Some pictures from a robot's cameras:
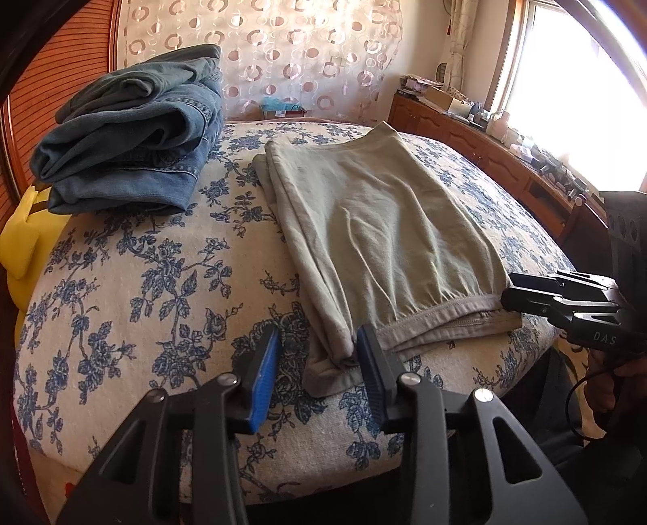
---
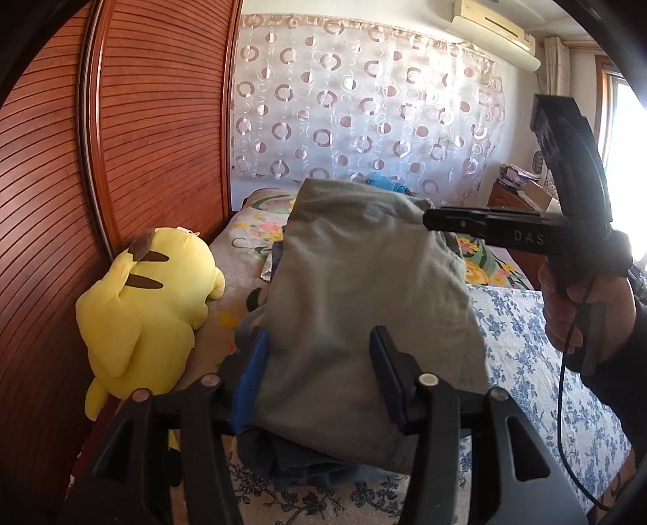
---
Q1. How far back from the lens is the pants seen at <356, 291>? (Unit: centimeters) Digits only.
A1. 14.3

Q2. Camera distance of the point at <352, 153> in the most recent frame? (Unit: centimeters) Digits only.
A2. 179.9

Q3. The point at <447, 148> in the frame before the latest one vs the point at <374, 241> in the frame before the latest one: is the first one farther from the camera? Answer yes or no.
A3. yes

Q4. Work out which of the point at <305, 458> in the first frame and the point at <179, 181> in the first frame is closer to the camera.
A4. point at <305, 458> in the first frame

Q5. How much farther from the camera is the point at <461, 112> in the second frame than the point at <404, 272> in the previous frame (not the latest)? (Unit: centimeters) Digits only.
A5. 130.8

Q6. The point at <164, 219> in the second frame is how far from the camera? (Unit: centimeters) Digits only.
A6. 61.8

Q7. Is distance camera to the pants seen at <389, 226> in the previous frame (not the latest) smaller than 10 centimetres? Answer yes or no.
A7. no

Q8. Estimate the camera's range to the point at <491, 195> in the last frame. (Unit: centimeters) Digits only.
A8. 183.5

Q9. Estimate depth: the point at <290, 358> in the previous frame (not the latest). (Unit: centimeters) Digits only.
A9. 12.3

